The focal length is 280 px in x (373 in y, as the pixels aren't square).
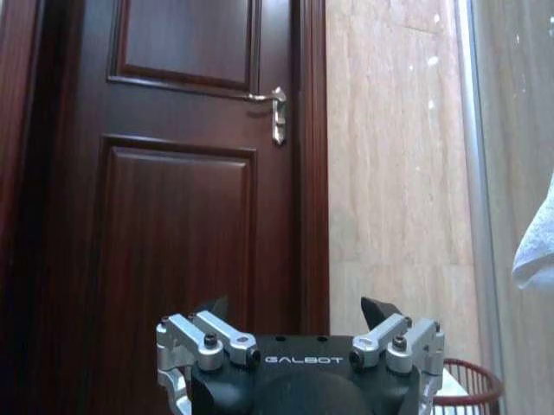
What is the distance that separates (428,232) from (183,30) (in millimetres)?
940

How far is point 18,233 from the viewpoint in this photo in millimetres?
672

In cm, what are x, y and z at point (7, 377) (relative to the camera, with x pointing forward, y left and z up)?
(66.4, 65.1, -29.7)

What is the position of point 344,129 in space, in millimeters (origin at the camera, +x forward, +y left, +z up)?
(893, -200, 194)

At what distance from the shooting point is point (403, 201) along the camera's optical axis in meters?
0.90

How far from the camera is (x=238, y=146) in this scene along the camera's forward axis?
0.91 meters

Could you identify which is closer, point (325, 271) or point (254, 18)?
point (325, 271)

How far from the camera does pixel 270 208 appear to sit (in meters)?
0.91

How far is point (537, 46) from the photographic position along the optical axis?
809 mm

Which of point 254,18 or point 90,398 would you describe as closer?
point 90,398

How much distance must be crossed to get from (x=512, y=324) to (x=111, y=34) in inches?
54.38

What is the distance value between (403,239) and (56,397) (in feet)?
3.34

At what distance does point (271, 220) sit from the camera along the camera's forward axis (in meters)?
0.91

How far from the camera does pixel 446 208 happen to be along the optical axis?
3.008 ft

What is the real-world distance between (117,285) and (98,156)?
0.945 ft

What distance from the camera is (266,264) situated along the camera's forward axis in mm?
885

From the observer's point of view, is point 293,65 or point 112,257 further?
point 293,65

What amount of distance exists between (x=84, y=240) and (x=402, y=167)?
38.15 inches

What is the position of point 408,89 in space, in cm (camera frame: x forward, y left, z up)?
(95.6, -43.0, 31.0)

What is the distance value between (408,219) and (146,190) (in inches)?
31.79

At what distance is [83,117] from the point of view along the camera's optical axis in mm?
821
